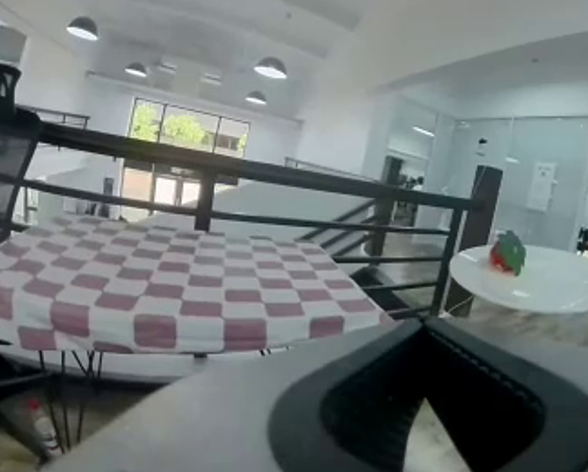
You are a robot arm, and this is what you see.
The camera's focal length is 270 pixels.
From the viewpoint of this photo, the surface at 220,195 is 2.77 meters away.
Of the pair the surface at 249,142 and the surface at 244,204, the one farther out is the surface at 249,142.
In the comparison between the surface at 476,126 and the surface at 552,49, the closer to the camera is the surface at 552,49.
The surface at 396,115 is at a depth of 4.24 meters.
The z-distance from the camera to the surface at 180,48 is 6.01 meters.
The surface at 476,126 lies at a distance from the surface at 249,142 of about 5.63 meters.
